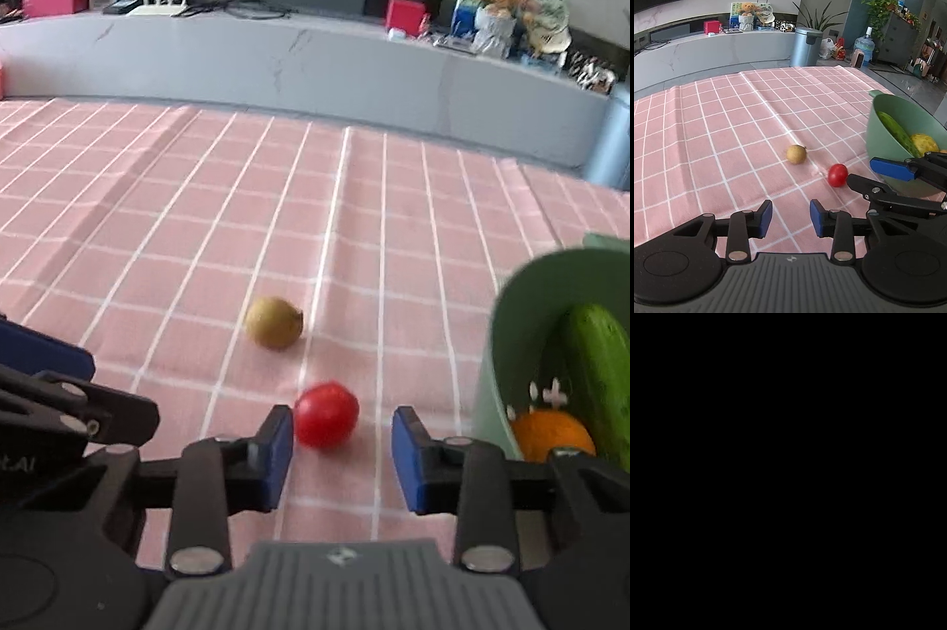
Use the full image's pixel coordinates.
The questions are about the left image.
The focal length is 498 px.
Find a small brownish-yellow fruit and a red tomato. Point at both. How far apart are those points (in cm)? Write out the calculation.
Small brownish-yellow fruit: pixel (275, 323), depth ≈ 23.2 cm
Red tomato: pixel (326, 414), depth ≈ 19.5 cm
Gap across the image ≈ 4.3 cm
Depth gap = 23.2 - 19.5 = 3.7 cm
Distance = √(gap across the image² + depth gap²) = √(4.3² + 3.7²) = 5.7 cm
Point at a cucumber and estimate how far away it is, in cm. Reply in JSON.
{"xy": [611, 389], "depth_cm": 18.1}
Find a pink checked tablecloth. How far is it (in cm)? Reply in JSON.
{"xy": [192, 222], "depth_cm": 31.6}
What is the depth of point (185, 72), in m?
1.476
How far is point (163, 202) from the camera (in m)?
0.330
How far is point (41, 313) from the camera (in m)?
0.233
